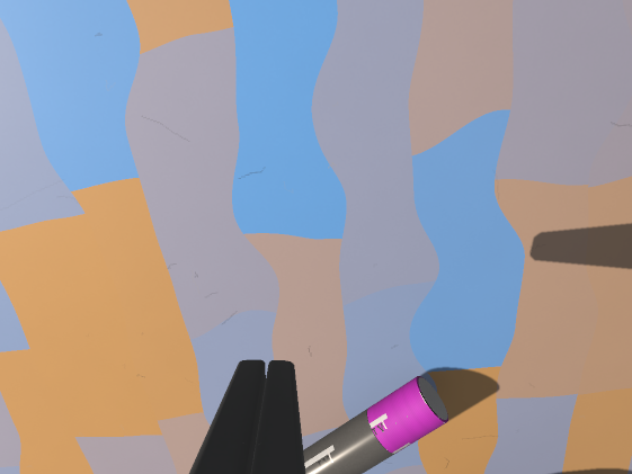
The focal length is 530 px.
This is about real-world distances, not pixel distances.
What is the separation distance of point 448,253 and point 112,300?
113mm

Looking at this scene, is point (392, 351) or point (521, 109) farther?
point (392, 351)

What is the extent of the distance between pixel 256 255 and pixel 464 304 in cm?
7.3

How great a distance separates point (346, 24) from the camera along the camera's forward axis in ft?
0.460

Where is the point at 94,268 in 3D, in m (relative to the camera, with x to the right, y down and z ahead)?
(-0.072, 0.010, 0.171)

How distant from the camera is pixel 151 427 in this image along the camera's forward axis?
20.3 centimetres

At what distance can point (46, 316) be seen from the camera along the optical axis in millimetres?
179

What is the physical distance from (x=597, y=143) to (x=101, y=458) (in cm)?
21.1

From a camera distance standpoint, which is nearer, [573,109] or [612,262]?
[573,109]

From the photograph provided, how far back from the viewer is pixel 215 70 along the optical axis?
0.475 feet

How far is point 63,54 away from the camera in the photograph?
5.59 inches

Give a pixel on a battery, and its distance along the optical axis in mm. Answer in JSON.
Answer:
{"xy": [373, 437], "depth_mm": 185}

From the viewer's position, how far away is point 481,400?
0.655 feet

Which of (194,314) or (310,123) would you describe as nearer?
(310,123)

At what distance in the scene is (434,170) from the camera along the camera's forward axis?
0.521 ft

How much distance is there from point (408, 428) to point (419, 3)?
0.437ft

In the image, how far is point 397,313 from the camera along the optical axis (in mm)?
181

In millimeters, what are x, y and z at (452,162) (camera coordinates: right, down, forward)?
(40, -22, 158)
